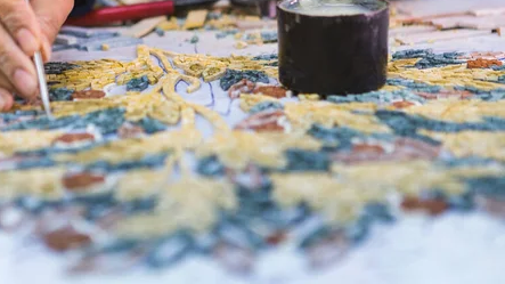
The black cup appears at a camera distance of 70.6 centimetres.
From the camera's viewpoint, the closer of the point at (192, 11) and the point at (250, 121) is the point at (250, 121).
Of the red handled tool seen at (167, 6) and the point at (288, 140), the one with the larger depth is the red handled tool seen at (167, 6).
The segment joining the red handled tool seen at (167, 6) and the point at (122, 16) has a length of 3.9 centimetres.
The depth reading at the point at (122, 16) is 94.2 centimetres.
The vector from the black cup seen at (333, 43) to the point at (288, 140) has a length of 7.8 centimetres.
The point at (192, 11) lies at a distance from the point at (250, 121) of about 29.1 centimetres.
